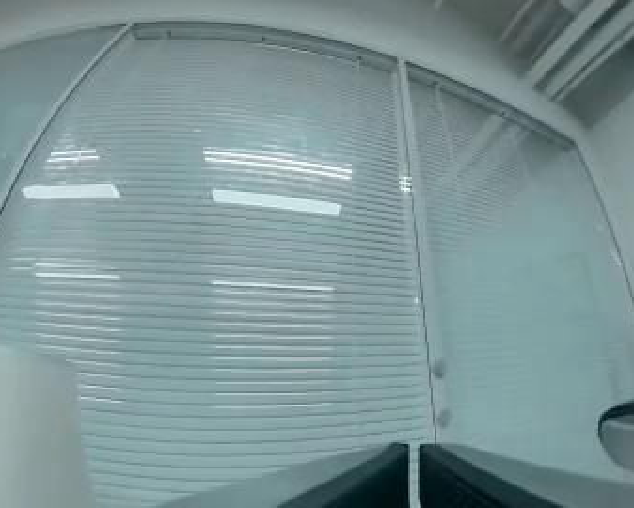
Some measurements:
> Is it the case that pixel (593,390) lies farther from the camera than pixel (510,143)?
No.
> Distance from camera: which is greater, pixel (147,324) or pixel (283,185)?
Pixel (283,185).
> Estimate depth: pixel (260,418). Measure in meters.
0.475 m.
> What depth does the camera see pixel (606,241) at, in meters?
0.853 m.
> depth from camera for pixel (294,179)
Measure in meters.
0.715 m.
